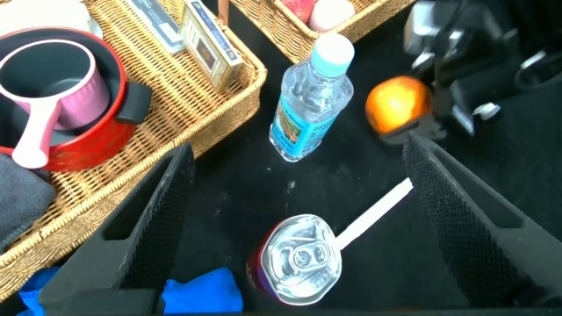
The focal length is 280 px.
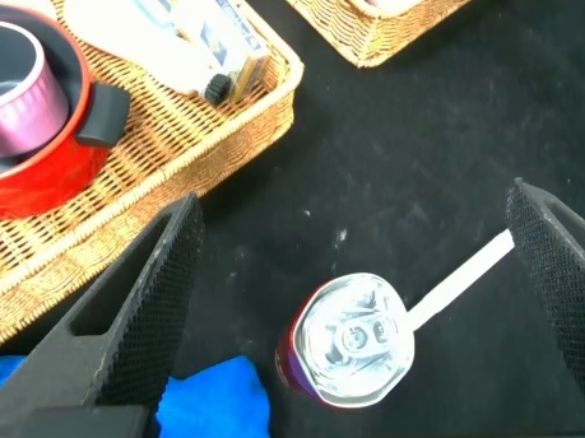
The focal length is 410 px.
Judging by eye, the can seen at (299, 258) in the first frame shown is 17.8 cm from the camera.
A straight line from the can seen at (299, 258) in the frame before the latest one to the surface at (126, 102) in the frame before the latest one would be 22.7 cm long.
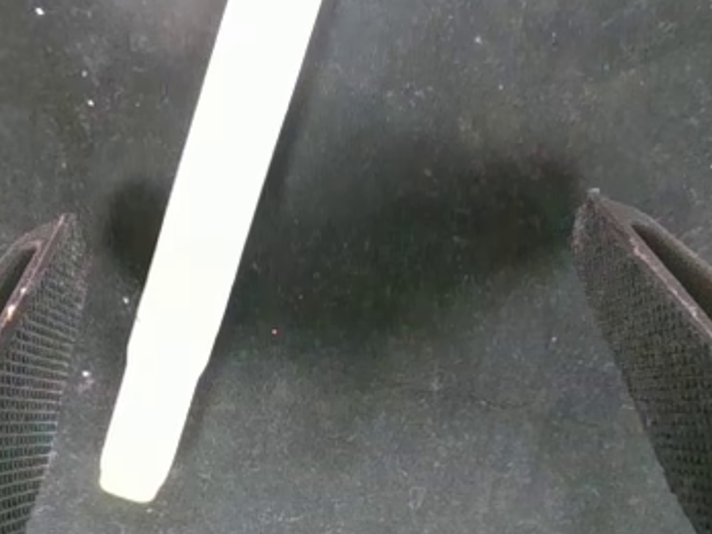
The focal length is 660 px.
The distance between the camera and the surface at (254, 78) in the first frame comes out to 33.9 cm.
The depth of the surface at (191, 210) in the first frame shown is 32.3 cm.
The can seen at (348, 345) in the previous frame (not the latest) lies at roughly 17.1 cm from the camera.
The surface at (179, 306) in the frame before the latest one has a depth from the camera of 10.6 cm.
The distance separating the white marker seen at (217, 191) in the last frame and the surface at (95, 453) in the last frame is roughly 6.6 cm.
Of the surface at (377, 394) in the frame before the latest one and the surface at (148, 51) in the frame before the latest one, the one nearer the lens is the surface at (377, 394) in the frame before the latest one.
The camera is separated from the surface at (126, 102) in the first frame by 28.1 cm.
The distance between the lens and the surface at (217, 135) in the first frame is 34.2 cm.
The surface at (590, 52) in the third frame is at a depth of 13.6 cm.
